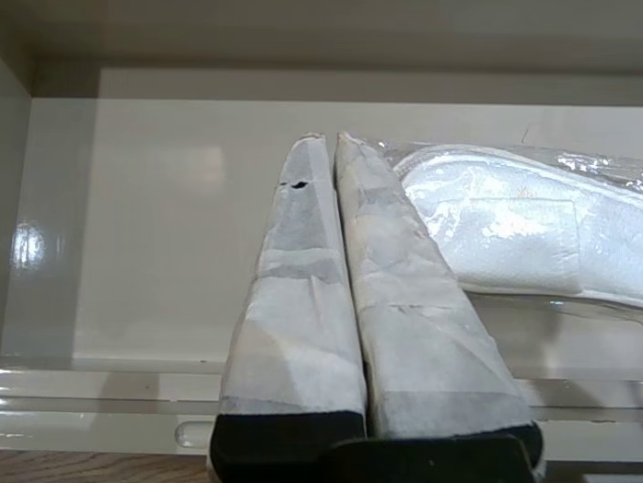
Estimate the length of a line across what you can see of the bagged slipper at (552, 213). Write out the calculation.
Real span ~ 11.0 cm
Endpoints: (544, 295), (558, 167)
Apparent span = sqrt((558 - 544)**2 + (295 - 167)**2) = 129 px
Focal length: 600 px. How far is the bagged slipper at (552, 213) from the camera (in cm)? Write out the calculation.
Distance = focal length * real span / apparent span = 600 * 11.0 / 129 = 51.2 cm
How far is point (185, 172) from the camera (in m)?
0.545
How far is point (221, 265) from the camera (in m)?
0.524
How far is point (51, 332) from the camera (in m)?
0.506
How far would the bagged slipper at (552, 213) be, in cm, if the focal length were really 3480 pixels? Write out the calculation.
Distance = focal length * real span / apparent span = 3480 * 11.0 / 129 = 296.7 cm
